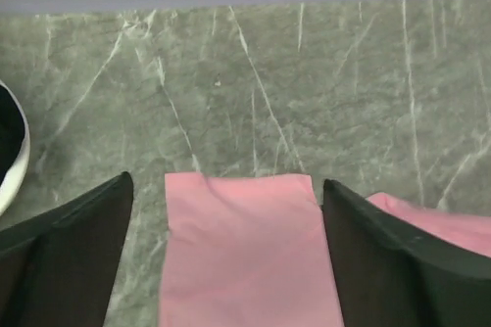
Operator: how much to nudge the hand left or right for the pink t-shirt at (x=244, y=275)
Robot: 0.8 centimeters to the right
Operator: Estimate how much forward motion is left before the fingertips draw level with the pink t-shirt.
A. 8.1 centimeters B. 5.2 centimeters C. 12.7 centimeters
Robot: B
